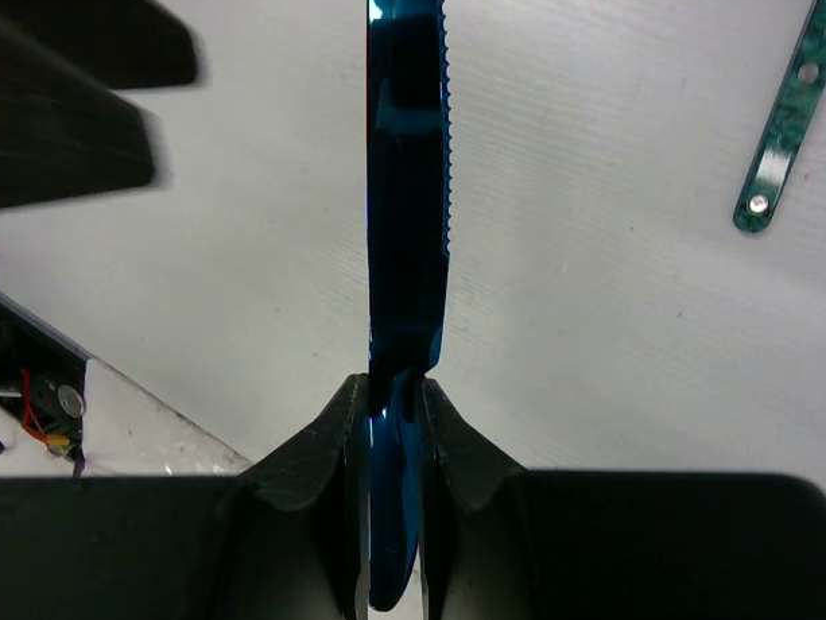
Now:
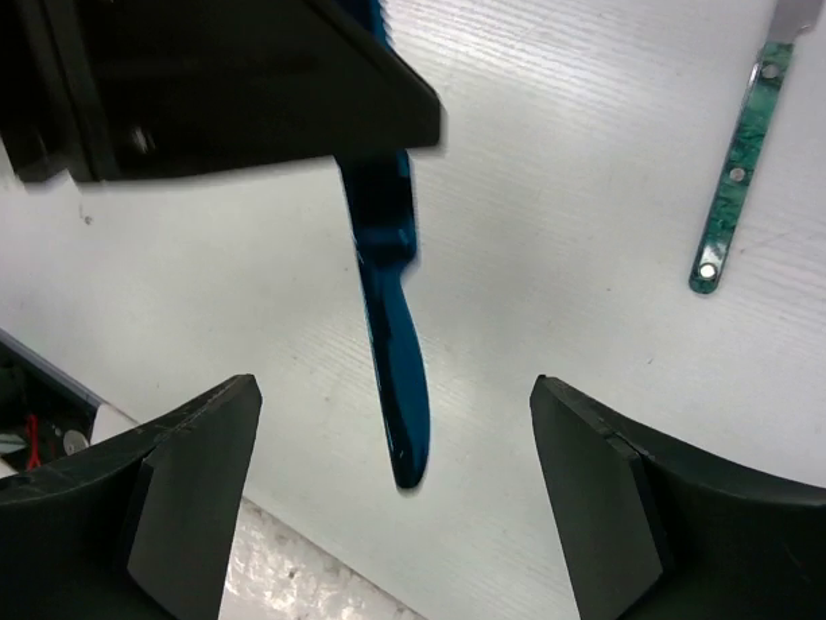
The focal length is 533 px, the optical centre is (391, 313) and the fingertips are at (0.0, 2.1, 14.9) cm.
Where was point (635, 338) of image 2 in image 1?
[663, 288]
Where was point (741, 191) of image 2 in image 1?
[812, 96]
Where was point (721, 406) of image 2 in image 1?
[764, 366]
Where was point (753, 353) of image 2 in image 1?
[810, 304]
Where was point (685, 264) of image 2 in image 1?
[730, 199]
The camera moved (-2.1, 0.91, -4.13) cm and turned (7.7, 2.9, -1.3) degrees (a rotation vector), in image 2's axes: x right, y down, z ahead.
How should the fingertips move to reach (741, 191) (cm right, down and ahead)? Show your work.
In image 1: (812, 96)
Lens distortion: small
Corrected for the turn = (812, 96) rotated by (-7.7, -2.9, 1.3) degrees = (757, 190)
Parallax in x = 757 - 741 = 16 px
Pixels from centre = 757 - 391 = 366 px
Depth = (focal length * move right - pixels from centre * move ahead) / parallax = (533 * (-2.1) - 366 * (-4.13)) / 16 = (-1119.3 - (-1511.58)) / 16 = 392.28 / 16 = 24.5 cm
Right of the camera: about 16.4 cm
Down from the camera: about -5.7 cm
From the fingertips = (right, down, depth) - fingertips = (16.4, -5.7, 24.5) - (0.0, 2.1, 14.9) = (16.4, -7.8, 9.6) cm
Between the fingers? no
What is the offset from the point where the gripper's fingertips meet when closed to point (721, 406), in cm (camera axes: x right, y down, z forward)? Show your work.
In image 1: (764, 366)
Lens distortion: small
Corrected for the turn = (764, 366) rotated by (-7.7, -2.9, 1.3) degrees = (731, 445)
Parallax in y = 445 - 406 = 39 px
Pixels from centre = 445 - 313 = 132 px
Depth = (focal length * move down - pixels from centre * move ahead) / parallax = (533 * 0.91 - 132 * (-4.13)) / 39 = (485.03 - (-545.16)) / 39 = 1030.19 / 39 = 26.4 cm
Right of the camera: about 16.6 cm
Down from the camera: about 4.7 cm
From the fingertips = (right, down, depth) - fingertips = (16.6, 4.7, 26.4) - (0.0, 2.1, 14.9) = (16.6, 2.6, 11.5) cm
Between the fingers? no
